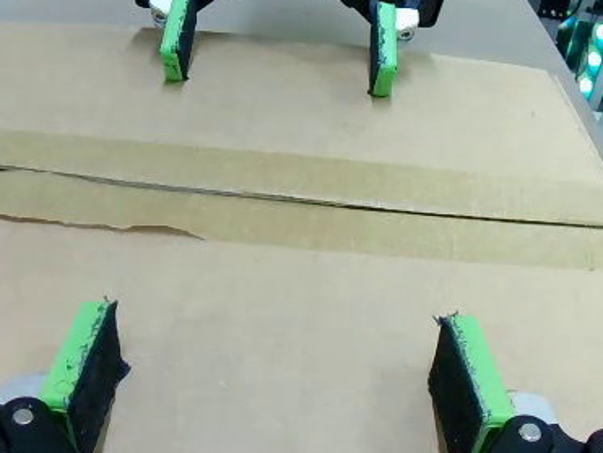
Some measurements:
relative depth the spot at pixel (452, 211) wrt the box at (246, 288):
3 cm
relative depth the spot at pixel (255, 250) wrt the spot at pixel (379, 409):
4 cm
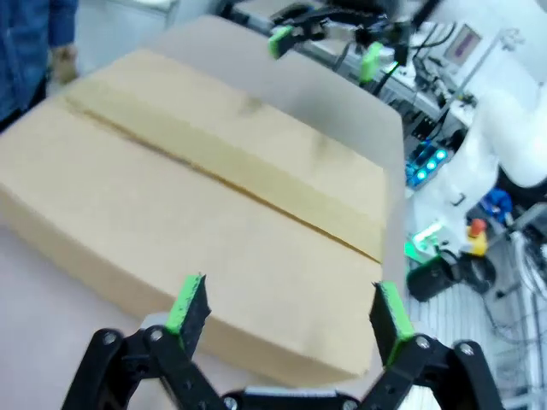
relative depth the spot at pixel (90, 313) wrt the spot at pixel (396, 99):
-126 cm
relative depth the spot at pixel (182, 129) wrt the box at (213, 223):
4 cm
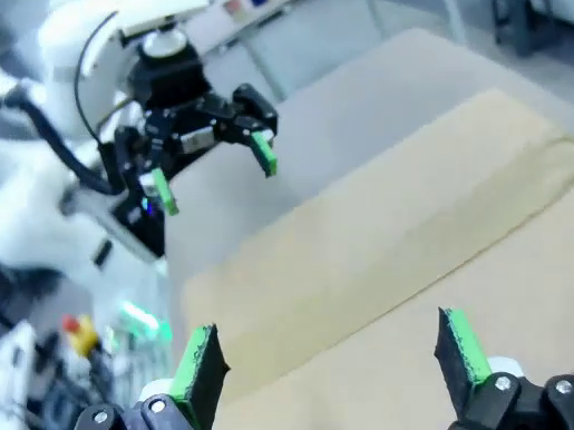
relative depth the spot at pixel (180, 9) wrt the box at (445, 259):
7 cm
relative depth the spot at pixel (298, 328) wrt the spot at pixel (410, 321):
4 cm
